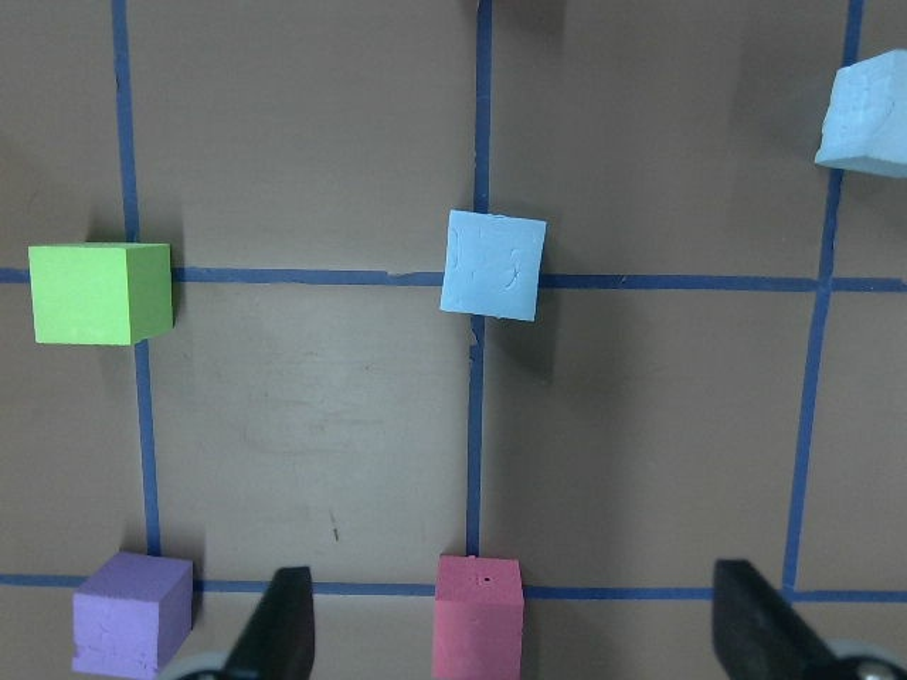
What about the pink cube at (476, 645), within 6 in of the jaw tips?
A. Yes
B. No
B
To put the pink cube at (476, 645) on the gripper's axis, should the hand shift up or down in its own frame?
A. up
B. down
B
